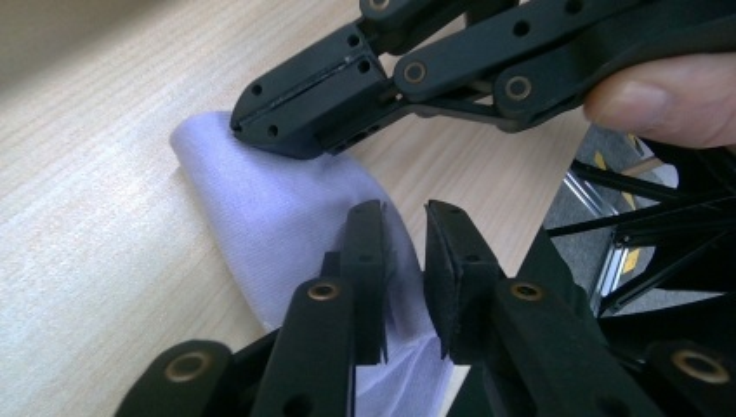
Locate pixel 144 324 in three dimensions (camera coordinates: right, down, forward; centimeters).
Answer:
(-6.3, 3.2, 10.5)

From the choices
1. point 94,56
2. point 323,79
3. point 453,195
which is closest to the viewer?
point 323,79

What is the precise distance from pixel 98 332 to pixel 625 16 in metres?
0.14

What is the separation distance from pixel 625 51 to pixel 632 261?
52.59 inches

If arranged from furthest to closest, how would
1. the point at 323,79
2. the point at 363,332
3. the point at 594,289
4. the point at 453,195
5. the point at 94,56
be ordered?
the point at 594,289 > the point at 453,195 > the point at 94,56 > the point at 323,79 > the point at 363,332

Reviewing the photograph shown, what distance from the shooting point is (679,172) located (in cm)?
110.5

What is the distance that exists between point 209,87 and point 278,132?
49 mm

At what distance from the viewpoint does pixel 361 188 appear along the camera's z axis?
0.10 meters

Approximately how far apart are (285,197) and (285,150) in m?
0.02

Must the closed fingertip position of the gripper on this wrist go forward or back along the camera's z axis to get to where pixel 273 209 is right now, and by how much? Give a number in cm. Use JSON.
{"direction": "back", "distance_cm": 2.5}

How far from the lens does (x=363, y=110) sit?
0.308ft

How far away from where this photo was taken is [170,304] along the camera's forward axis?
0.357 feet

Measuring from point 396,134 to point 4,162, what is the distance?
0.401 feet

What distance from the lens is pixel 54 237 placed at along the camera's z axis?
10.0cm

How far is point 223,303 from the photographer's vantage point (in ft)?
0.38

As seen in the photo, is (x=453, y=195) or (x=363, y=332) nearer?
(x=363, y=332)

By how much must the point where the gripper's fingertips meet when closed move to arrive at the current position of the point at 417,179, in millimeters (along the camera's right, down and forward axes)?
(11, -19, 42)

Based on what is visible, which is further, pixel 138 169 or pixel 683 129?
pixel 138 169

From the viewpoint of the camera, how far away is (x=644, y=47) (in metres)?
0.07

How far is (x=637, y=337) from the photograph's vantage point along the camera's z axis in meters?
0.36

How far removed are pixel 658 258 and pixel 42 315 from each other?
132.2 centimetres

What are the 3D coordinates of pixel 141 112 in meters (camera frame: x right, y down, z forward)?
(-0.069, -0.029, 0.114)

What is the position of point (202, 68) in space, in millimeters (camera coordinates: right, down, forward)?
(-55, -47, 124)

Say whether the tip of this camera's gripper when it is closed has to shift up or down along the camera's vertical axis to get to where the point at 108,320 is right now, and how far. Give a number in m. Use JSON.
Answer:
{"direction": "down", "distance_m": 0.023}

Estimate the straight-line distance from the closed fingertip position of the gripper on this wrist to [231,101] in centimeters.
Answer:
7.2

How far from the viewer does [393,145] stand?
153mm
